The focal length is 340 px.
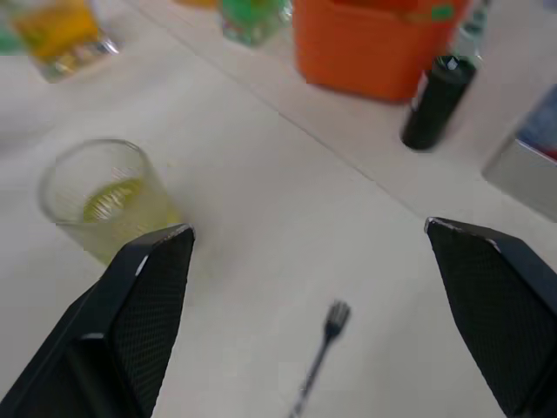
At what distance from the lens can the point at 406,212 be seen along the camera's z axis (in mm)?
297

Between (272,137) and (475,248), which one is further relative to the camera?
(272,137)

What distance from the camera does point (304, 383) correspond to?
23.0cm

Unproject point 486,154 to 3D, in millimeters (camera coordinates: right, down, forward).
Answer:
(199, -49, 323)

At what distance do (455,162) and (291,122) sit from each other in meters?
0.163

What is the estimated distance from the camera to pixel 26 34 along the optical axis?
13.95 inches

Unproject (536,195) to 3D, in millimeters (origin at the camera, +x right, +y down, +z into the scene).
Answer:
(218, -9, 283)

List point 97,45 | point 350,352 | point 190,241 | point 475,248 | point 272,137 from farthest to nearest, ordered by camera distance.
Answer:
point 97,45, point 272,137, point 350,352, point 190,241, point 475,248

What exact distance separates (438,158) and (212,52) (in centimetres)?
27.6

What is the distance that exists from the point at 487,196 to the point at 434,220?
25.1 centimetres

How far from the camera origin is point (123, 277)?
0.212 feet

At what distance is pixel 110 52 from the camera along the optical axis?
1.302ft

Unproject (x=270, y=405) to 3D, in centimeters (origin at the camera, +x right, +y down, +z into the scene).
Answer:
(-0.5, 13.2, 22.3)

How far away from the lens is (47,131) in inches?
13.27

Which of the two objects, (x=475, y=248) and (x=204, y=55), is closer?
(x=475, y=248)

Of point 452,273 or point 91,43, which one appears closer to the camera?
point 452,273

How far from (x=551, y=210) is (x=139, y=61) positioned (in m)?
0.439

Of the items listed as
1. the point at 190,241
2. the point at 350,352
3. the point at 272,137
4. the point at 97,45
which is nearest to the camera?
the point at 190,241

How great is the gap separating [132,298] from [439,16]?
329 mm

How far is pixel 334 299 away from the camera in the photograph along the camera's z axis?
0.257 m

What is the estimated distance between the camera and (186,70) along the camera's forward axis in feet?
1.258

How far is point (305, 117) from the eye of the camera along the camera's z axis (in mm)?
351

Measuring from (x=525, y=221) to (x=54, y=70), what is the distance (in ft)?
1.652
